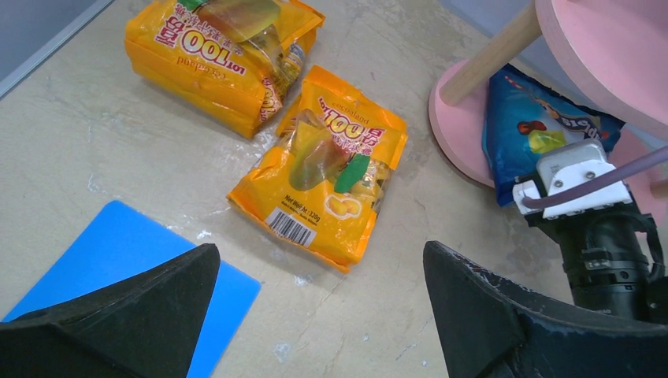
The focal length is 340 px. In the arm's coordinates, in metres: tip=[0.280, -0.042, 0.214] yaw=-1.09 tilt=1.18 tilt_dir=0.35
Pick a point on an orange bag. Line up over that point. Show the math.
Orange bag: at (309, 193)
Spot straight below the gripper: (268, 280)
Offset right in the picture ~ 0.025 m
Offset up in the picture ~ 0.072 m
Picture right, in the arm's axes = (cos(yaw), sin(yaw)) = (cos(-1.09), sin(-1.09)) = (0.462, -0.887)
Picture up, in the arm's axes = (-sin(yaw), cos(yaw)) = (0.887, 0.462)
Move = offset right * picture right + offset up * picture up = 0.025 * (0.462, -0.887) + 0.072 * (0.887, 0.462) = (0.075, 0.011) m
New position = tip + move = (0.280, -0.042) + (0.075, 0.011) = (0.355, -0.031) m
Length of the move = sqrt(0.075**2 + 0.011**2) = 0.076 m
Lined up before the move (within 0.02 m)? 0.076 >= 0.02, so no
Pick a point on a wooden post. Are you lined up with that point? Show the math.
Wooden post: at (521, 31)
Spot straight below the gripper: (268, 280)
Offset right in the picture ~ 0.195 m
Offset up in the picture ~ 0.214 m
Picture right, in the arm's axes = (cos(yaw), sin(yaw)) = (cos(-1.09), sin(-1.09)) = (0.462, -0.887)
Picture up, in the arm's axes = (-sin(yaw), cos(yaw)) = (0.887, 0.462)
Move = offset right * picture right + offset up * picture up = 0.195 * (0.462, -0.887) + 0.214 * (0.887, 0.462) = (0.280, -0.074) m
New position = tip + move = (0.280, -0.042) + (0.280, -0.074) = (0.560, -0.116) m
Length of the move = sqrt(0.280**2 + (-0.074)**2) = 0.290 m
Lined up (within 0.02 m)? 0.290 >= 0.02, so no
